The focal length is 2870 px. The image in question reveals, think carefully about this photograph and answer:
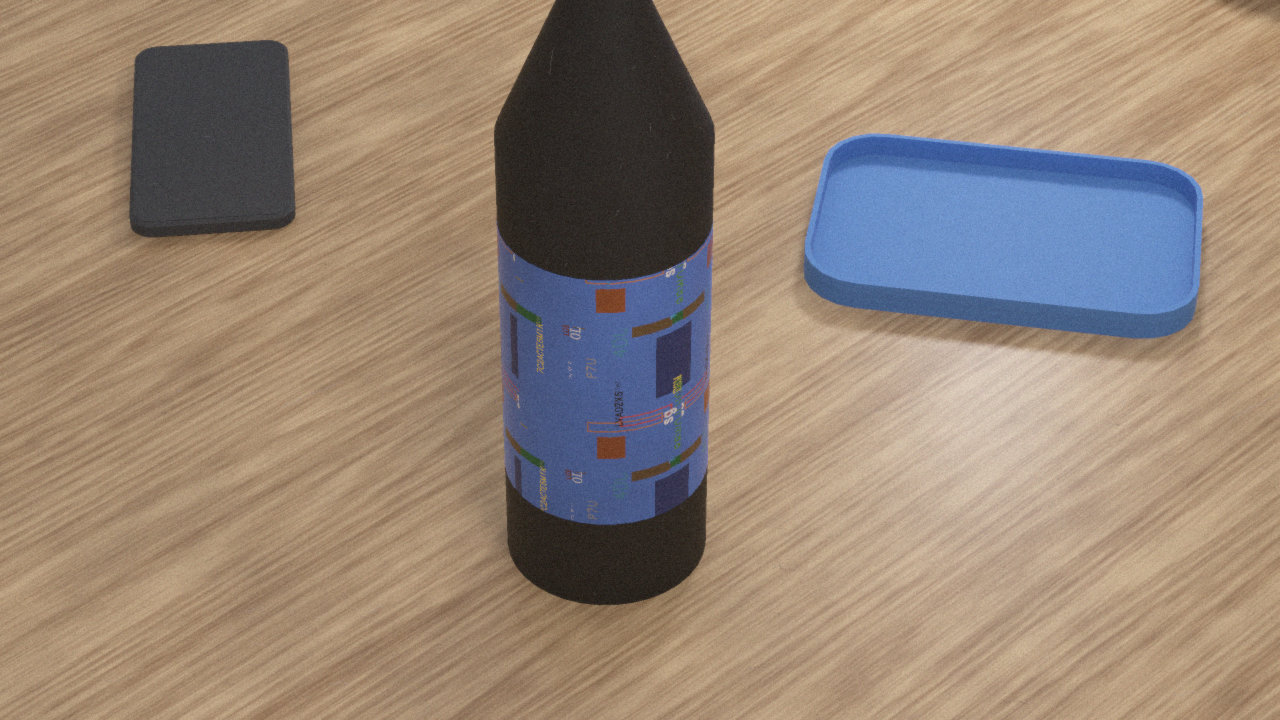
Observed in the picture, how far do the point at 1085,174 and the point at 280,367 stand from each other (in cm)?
37.5

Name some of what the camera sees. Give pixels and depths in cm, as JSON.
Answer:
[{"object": "tray", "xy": [1006, 235], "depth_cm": 125.3}]

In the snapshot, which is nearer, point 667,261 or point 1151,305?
point 667,261

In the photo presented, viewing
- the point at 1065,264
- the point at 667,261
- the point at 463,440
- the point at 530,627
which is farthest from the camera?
the point at 1065,264

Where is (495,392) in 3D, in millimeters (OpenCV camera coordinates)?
(-59, 13, 1170)

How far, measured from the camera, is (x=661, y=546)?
1.059 m

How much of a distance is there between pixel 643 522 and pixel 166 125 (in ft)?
1.246

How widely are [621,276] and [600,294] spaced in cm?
1.0

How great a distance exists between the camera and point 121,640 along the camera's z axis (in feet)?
3.456

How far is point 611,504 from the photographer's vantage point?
103.9cm

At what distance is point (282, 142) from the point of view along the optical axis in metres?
1.300

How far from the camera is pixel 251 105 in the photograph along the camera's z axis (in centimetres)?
132.4

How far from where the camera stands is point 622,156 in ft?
3.125

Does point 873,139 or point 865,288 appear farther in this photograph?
point 873,139

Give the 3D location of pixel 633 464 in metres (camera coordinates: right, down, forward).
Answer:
(-0.002, 0.037, 1.029)

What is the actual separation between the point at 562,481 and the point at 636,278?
96 millimetres

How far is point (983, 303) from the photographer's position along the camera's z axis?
1.202 m

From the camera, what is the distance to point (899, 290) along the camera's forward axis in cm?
120.6
